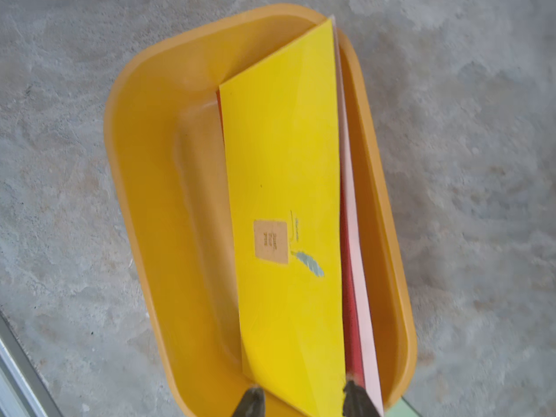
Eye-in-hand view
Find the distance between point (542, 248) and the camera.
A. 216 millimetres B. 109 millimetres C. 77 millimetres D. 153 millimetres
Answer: A
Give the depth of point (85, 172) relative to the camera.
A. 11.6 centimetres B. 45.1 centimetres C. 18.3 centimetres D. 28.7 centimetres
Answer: D
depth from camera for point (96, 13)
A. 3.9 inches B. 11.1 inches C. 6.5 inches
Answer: B
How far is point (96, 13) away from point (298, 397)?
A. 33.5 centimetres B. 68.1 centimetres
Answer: A
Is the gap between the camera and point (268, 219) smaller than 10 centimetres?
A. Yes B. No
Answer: B
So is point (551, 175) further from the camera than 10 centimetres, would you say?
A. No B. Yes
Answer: B
